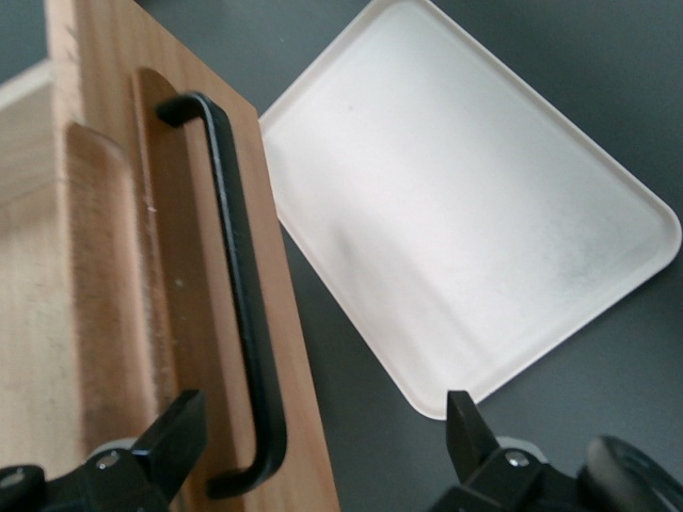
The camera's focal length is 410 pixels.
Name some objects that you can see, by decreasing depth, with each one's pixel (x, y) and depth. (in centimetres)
- white tray: [466, 228]; 38.7 cm
- wooden drawer: [115, 299]; 14.9 cm

